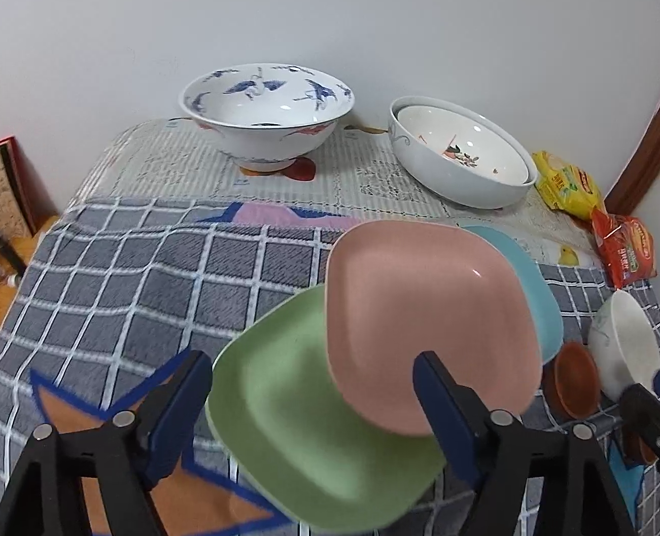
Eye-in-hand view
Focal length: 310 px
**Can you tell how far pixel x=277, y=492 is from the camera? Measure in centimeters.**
13

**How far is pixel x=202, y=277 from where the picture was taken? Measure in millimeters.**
218

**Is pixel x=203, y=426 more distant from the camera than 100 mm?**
Yes

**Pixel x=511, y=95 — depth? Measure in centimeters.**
37

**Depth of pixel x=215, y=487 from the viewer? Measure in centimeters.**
14

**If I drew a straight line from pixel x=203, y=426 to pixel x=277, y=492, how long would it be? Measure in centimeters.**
6

